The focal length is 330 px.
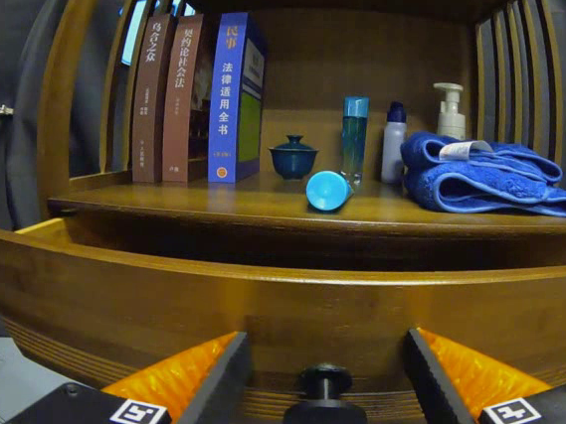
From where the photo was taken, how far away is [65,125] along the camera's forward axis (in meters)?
0.259

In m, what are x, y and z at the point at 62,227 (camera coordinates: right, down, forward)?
(-0.205, 0.017, 0.249)

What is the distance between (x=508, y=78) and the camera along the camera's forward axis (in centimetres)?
36.4

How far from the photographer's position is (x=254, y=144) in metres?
0.521

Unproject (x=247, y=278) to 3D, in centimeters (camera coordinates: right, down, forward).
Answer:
(-1.7, 3.4, 14.3)

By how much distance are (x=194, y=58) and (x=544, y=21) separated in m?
0.466

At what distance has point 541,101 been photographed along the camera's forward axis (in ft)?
0.961

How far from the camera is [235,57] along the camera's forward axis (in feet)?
1.243

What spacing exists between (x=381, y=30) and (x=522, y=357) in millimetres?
609

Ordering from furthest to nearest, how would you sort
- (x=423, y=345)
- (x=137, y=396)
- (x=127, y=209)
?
(x=127, y=209) > (x=423, y=345) > (x=137, y=396)

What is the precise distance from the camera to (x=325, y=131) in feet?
1.794

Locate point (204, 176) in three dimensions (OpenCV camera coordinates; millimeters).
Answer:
(-118, -60, 474)

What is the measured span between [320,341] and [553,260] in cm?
25.6

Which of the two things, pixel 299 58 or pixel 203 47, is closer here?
pixel 203 47

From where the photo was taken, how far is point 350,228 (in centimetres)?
22.5

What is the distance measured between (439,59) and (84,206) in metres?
0.605

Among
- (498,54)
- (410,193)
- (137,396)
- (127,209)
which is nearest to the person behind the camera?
(137,396)

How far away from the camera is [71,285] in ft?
0.528

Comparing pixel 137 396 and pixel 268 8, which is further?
pixel 268 8

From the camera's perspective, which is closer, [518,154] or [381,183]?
[518,154]

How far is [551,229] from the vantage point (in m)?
0.202

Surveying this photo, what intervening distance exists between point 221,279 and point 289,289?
0.104 ft

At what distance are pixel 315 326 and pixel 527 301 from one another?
11.1 cm
